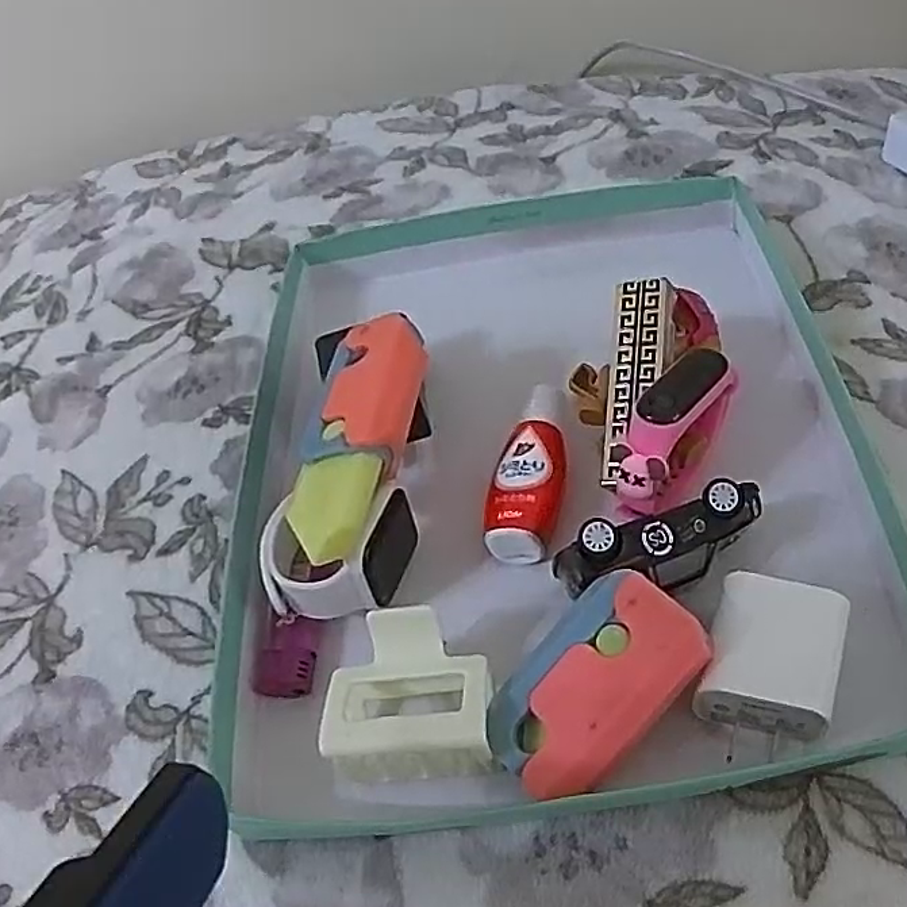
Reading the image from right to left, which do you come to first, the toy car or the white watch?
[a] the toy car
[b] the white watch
[a]

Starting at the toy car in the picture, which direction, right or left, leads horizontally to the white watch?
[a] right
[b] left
[b]

